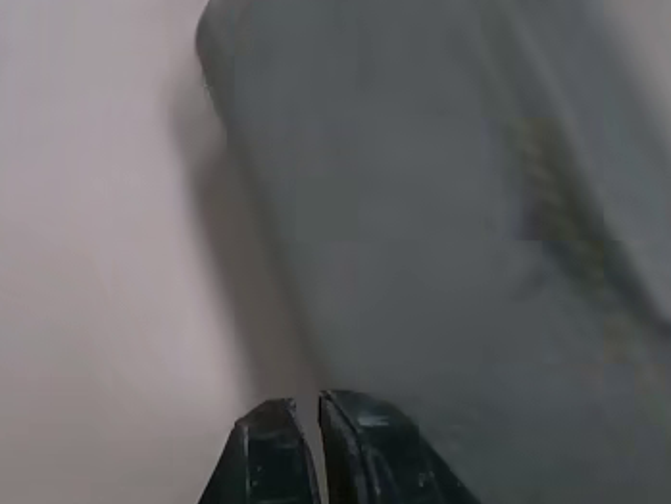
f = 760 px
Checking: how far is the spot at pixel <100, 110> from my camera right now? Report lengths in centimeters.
16.2

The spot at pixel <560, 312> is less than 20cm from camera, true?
yes

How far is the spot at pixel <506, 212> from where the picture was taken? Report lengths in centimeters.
10.0

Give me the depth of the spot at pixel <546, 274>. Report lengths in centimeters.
9.8

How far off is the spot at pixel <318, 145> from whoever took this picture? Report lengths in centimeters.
11.2

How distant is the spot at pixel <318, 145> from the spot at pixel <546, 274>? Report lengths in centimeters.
3.7

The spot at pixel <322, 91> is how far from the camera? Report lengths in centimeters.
11.5

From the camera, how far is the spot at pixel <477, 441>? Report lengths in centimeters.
9.5

